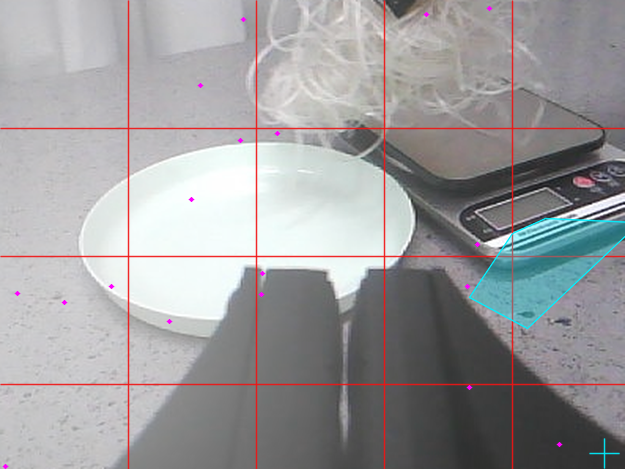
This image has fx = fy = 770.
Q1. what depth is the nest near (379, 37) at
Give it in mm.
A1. 389 mm

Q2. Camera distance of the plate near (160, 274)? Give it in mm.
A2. 424 mm

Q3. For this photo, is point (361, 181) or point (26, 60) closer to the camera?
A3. point (361, 181)

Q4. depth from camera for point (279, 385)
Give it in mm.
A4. 88 mm

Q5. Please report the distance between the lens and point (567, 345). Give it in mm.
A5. 368 mm

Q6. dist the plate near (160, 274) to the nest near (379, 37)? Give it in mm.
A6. 172 mm

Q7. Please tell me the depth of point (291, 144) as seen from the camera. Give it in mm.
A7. 512 mm

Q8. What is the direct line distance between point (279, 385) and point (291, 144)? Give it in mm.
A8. 431 mm

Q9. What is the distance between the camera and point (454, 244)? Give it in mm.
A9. 438 mm

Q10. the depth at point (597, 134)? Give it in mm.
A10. 482 mm

